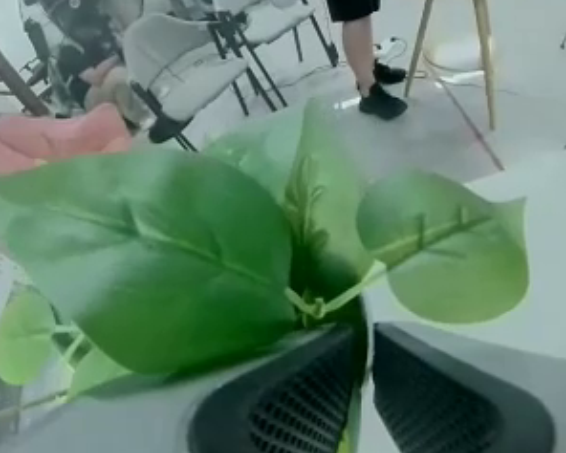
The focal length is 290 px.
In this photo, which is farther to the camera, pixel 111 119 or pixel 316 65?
pixel 316 65

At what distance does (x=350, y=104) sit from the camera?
152.8cm

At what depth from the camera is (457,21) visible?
1536 mm

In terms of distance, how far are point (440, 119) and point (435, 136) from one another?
0.128m

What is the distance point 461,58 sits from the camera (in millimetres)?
1313

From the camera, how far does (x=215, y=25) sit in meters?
1.284

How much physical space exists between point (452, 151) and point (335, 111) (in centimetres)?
71.0

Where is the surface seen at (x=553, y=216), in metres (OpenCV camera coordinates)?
(0.208, 0.000, 0.163)

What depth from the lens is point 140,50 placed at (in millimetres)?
1268

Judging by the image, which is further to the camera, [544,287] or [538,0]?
[538,0]

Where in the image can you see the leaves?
(171, 253)

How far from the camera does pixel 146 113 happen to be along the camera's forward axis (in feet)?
7.535

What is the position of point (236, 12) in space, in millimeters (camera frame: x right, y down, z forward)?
(-334, -1205, 1433)

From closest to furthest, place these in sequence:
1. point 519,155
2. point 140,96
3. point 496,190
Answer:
point 496,190 → point 519,155 → point 140,96

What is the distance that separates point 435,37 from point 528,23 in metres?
0.782

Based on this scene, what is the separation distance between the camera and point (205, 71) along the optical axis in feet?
4.360

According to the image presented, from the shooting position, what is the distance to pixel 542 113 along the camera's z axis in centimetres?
97.9

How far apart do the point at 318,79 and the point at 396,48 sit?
58.9 cm
